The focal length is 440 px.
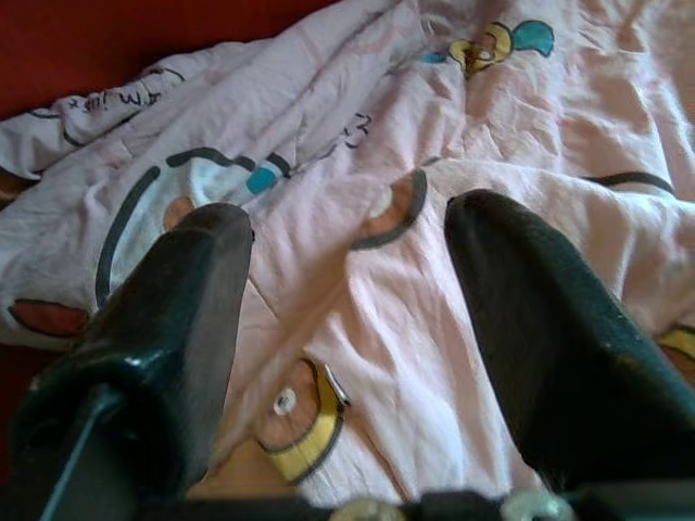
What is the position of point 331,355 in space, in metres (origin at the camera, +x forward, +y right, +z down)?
(0.230, -0.007, 0.052)

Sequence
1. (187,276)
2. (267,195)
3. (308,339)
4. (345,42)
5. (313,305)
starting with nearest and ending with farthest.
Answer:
(187,276)
(308,339)
(313,305)
(267,195)
(345,42)

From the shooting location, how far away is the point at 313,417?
0.22 metres

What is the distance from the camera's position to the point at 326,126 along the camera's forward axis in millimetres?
409

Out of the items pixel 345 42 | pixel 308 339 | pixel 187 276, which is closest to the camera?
pixel 187 276

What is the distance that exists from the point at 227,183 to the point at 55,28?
161 mm

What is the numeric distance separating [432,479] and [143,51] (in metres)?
0.40

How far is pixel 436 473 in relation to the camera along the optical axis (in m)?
0.22

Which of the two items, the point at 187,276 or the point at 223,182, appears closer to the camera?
the point at 187,276

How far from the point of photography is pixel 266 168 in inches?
14.92

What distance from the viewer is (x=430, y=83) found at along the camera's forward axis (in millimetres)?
435

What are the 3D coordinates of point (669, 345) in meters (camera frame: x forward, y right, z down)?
(0.243, 0.181, 0.050)

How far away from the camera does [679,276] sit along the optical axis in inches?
9.63

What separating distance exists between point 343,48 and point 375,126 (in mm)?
97

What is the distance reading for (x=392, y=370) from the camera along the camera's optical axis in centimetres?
22.6

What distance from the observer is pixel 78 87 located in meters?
0.37

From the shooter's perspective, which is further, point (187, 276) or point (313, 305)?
point (313, 305)

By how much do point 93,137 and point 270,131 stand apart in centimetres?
14.5

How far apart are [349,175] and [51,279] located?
0.828 ft

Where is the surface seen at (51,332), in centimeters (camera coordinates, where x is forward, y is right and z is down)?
(36.8, -24.9, 6.5)

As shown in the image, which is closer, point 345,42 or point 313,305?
point 313,305

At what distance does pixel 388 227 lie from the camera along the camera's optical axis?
28.6 centimetres

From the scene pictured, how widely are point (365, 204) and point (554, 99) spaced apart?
8.55 inches
